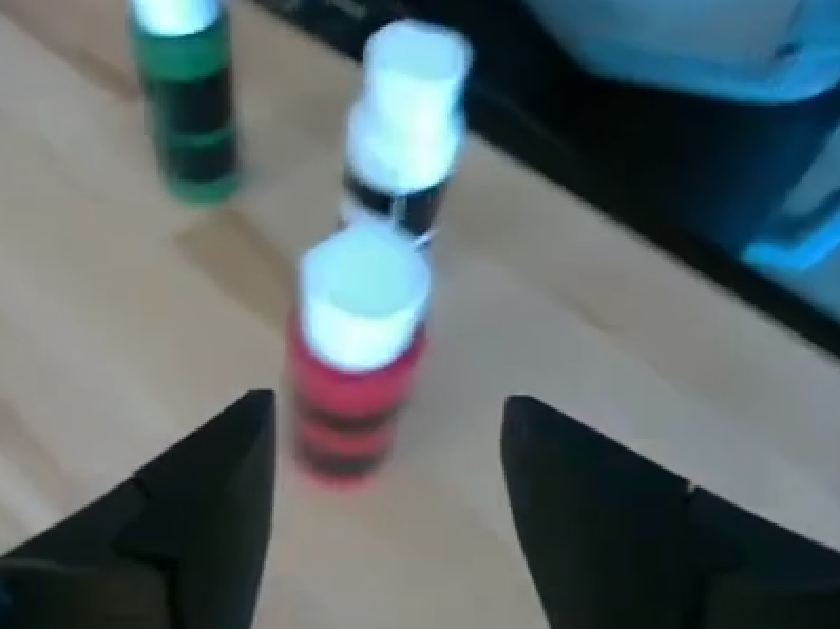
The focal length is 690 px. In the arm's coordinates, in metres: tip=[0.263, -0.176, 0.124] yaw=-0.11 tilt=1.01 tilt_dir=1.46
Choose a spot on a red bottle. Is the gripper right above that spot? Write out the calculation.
Red bottle: pixel (355, 355)
Where the gripper would land: (367, 622)
Offset right in the image ≈ -0.005 m
Offset up in the image ≈ 0.034 m
Image right, in the arm's axes = (cos(yaw), sin(yaw)) = (cos(-0.11), sin(-0.11)) = (0.994, -0.110)
Image up, in the arm's axes = (-sin(yaw), cos(yaw)) = (0.110, 0.994)
Move = offset right · image right + offset up · image up = -0.005 · (0.994, -0.110) + 0.034 · (0.110, 0.994) = (-0.001, 0.034) m
Target = tip + move = (0.263, -0.176) + (-0.001, 0.034) = (0.262, -0.142) m
Length of the move = √((-0.001)² + 0.034²) = 0.034 m
Lined up (within 0.02 m)? 0.034 ≥ 0.02, so no
